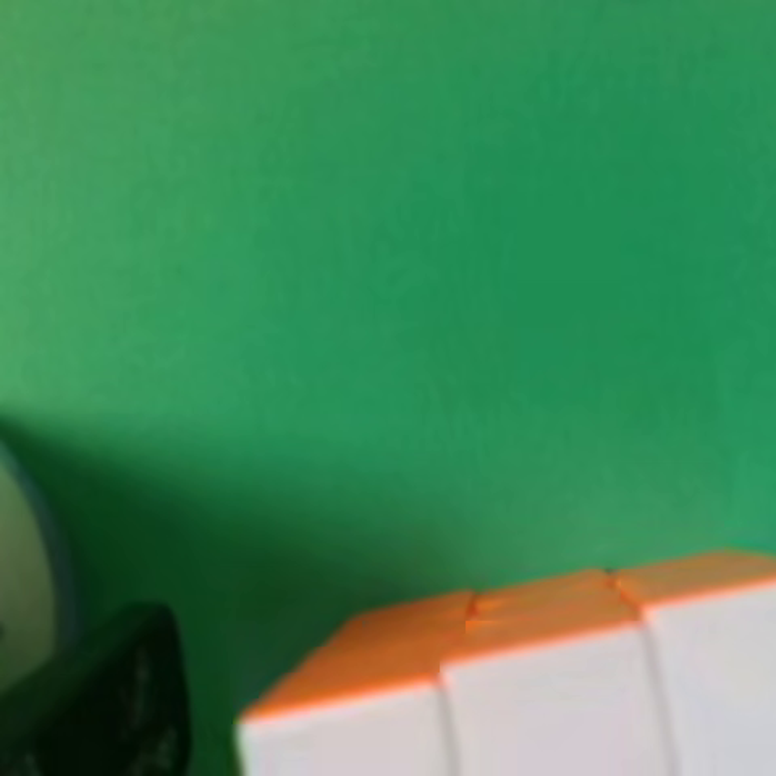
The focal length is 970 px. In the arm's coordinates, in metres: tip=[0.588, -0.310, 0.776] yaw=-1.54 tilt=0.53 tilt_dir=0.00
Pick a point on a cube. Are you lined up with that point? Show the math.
Cube: at (598, 687)
Spot straight below the gripper: (551, 643)
Offset right in the picture ≈ 0.003 m
Offset up in the picture ≈ -0.002 m
Picture right, in the arm's axes = (cos(yaw), sin(yaw)) = (cos(-1.54), sin(-1.54)) = (0.031, -1.000)
Picture up, in the arm's axes = (-sin(yaw), cos(yaw)) = (1.000, 0.031)
Move = offset right · picture right + offset up · picture up = 0.003 · (0.031, -1.000) + (-0.002) · (1.000, 0.031) = (-0.002, -0.003) m
Target = tip + move = (0.588, -0.310) + (-0.002, -0.003) = (0.586, -0.313) m
Distance to move = √((-0.002)² + (-0.003)²) = 0.004 m
Lined up (within 0.02 m)? 0.004 < 0.02, so yes
